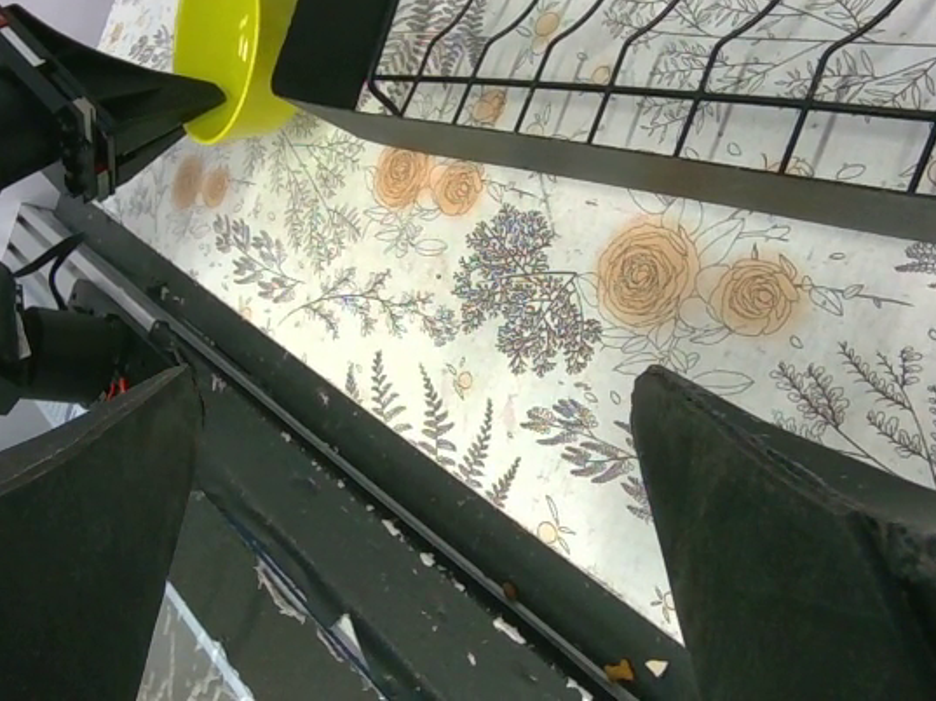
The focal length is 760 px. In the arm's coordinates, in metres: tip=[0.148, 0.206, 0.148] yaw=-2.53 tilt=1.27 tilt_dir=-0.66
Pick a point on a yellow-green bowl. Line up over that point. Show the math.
Yellow-green bowl: pixel (213, 39)
Spot straight below the gripper: (714, 430)
Gap right in the picture ≈ -0.260 m
Gap up in the picture ≈ 0.247 m
Picture right, in the arm's axes = (cos(yaw), sin(yaw)) = (cos(-2.53), sin(-2.53)) = (-0.819, -0.574)
Picture up, in the arm's axes = (-sin(yaw), cos(yaw)) = (0.574, -0.819)
Move = gap right · picture right + gap up · picture up = -0.260 · (-0.819, -0.574) + 0.247 · (0.574, -0.819) = (0.355, -0.053) m
Goal = tip + move = (0.148, 0.206) + (0.355, -0.053) = (0.503, 0.153) m
Distance to move = √(0.355² + (-0.053)²) = 0.359 m
Lined up before the move (within 0.02 m)? 0.359 ≥ 0.02, so no
